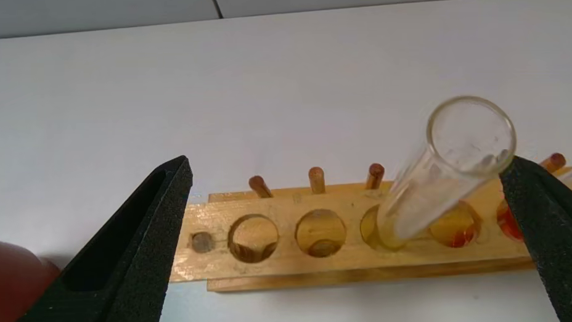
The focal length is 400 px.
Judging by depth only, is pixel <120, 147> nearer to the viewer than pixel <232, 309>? no
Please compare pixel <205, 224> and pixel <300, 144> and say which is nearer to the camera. Pixel <205, 224> sits closer.
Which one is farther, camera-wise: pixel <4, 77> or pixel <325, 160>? Probably pixel <4, 77>.
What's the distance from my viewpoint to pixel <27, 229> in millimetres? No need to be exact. It's 296 mm away.
